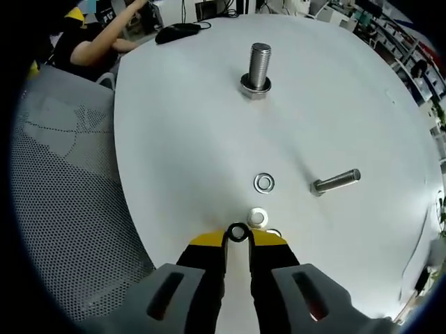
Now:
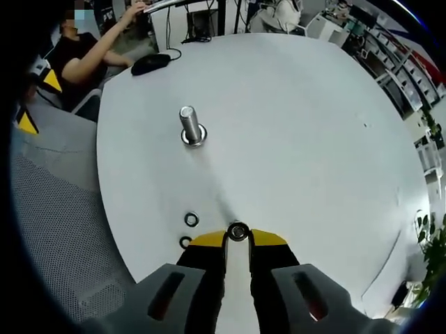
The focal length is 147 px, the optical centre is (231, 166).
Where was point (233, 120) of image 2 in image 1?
[289, 76]
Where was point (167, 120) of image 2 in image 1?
[213, 73]
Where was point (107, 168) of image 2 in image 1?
[130, 130]
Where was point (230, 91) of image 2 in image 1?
[276, 54]
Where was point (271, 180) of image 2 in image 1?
[339, 136]
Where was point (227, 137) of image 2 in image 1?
[288, 90]
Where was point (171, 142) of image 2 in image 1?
[224, 92]
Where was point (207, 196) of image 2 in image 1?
[281, 150]
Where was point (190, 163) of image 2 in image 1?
[253, 113]
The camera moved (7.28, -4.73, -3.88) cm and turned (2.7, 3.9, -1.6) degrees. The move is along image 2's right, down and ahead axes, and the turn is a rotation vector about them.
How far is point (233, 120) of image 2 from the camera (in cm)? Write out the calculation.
In image 1: (289, 76)
Lens distortion: too large to triangulate
Depth ≈ 22.5 cm
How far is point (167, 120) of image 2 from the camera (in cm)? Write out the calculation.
In image 1: (213, 73)
Lens distortion: too large to triangulate
Depth ≈ 22.0 cm
